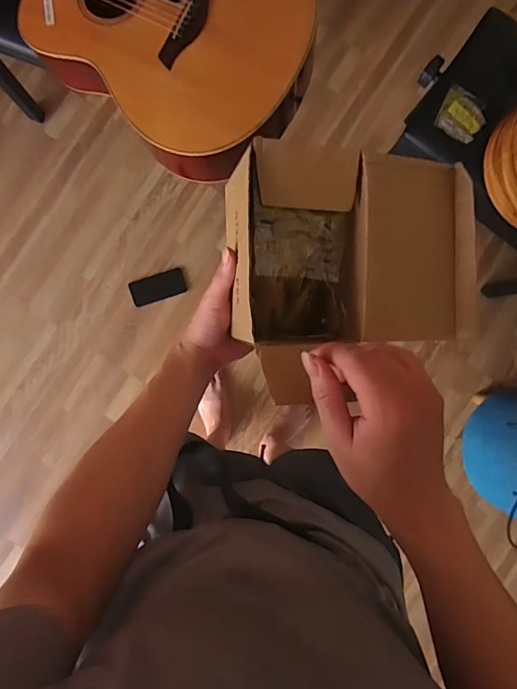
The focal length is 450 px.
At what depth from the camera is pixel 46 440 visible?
4.690 ft

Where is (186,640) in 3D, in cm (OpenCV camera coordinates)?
(-4.1, 16.9, 25.8)

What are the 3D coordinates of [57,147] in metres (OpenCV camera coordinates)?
(-0.650, -0.638, 1.462)

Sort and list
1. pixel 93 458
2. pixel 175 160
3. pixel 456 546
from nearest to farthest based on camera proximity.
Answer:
pixel 456 546
pixel 93 458
pixel 175 160

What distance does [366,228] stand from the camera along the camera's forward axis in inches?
14.89

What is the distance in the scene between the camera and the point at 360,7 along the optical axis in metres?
1.57

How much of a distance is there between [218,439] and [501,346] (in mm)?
1050

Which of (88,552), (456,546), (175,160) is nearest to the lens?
(456,546)

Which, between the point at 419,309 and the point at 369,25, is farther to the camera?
the point at 369,25

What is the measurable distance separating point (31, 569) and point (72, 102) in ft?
5.01

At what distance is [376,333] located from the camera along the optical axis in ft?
1.28

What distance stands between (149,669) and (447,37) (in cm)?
200.7

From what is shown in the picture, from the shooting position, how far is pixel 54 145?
4.803ft

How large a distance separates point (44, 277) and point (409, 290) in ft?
4.37

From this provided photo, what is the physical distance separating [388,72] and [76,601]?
5.836ft

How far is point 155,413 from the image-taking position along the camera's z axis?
454 millimetres

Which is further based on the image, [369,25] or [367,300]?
[369,25]

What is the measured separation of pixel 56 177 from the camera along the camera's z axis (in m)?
1.47

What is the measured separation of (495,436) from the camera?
1219 mm

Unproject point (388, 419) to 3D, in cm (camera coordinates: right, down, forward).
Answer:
(7.8, 4.5, 27.1)

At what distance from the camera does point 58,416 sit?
1430mm

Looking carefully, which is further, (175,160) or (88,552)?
(175,160)

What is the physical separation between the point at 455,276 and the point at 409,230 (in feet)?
0.20
